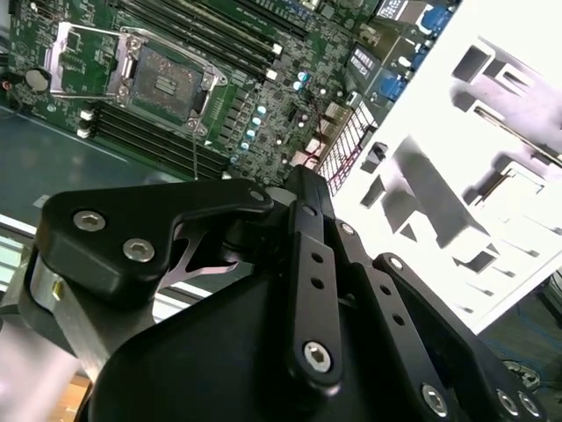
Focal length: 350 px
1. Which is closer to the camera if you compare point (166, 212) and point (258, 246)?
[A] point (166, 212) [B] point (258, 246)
[A] point (166, 212)
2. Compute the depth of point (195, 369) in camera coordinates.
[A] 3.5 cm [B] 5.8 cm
[B] 5.8 cm
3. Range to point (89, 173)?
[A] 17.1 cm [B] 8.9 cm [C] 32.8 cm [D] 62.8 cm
[C] 32.8 cm
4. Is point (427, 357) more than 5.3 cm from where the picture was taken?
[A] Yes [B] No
[A] Yes
